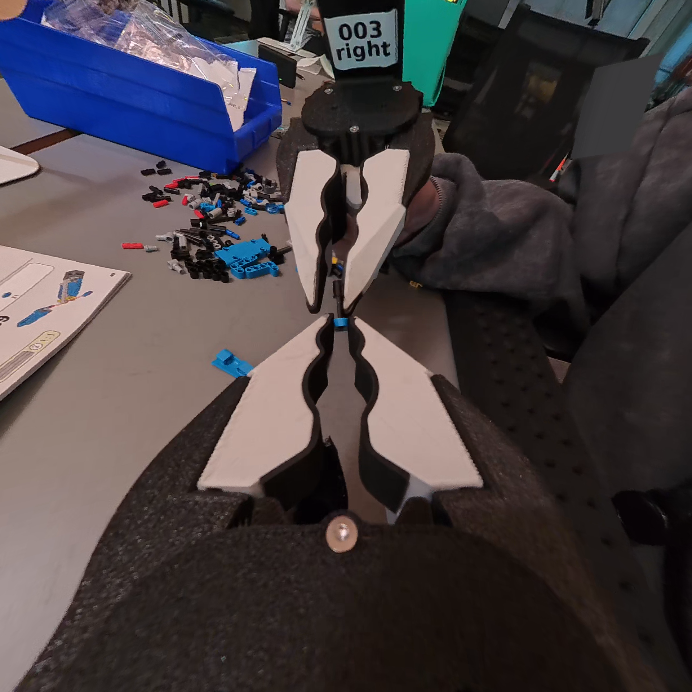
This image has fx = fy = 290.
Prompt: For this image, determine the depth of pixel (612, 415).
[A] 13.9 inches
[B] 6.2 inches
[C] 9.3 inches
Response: C

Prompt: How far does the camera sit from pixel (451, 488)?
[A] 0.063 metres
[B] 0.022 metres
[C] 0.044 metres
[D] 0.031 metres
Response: A

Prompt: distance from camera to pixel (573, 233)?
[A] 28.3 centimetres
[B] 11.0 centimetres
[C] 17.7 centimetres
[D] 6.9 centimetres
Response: A

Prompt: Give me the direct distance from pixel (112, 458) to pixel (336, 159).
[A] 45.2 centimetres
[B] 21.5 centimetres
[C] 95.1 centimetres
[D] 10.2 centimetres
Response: B

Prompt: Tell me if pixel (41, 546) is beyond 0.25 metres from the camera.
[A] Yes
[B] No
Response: B

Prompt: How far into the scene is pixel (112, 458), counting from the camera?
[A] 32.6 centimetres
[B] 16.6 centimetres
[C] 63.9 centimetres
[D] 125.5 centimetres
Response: B

